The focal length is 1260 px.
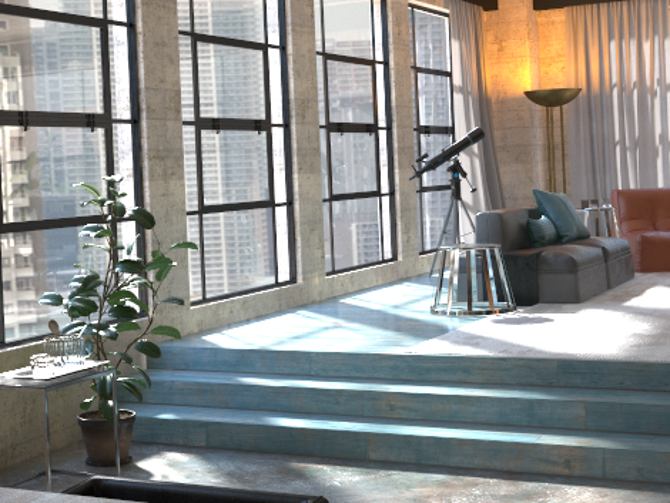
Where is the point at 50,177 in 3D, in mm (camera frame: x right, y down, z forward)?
(-1651, -428, 7219)

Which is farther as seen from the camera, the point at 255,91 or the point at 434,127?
the point at 434,127

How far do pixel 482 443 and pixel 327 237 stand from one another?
4.57m

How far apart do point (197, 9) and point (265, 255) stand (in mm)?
2029

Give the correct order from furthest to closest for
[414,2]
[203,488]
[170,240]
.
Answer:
[414,2] > [170,240] > [203,488]

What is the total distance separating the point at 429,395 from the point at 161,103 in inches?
107

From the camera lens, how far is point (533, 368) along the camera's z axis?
703 centimetres

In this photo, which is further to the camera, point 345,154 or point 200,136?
point 345,154

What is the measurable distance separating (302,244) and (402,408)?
3409 mm

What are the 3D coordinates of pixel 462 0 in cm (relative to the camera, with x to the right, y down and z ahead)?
(135, -267, 1353)

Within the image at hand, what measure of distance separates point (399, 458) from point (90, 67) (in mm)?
3001

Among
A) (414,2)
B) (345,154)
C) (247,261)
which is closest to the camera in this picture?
(247,261)

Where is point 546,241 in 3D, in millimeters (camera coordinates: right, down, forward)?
(1678, -88, 10357)

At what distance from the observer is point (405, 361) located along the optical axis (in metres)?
7.32

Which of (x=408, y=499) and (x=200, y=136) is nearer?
(x=408, y=499)

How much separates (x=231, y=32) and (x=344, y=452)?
3.77 m

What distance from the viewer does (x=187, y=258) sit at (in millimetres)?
8520

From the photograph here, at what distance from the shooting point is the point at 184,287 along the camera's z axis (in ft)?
27.8

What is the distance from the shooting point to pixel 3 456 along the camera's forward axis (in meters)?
6.71

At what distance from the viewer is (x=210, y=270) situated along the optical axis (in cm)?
895

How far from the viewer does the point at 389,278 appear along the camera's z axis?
11.9 m

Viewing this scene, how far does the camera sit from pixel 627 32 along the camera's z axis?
47.0 feet

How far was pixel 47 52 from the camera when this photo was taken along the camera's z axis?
7198 mm
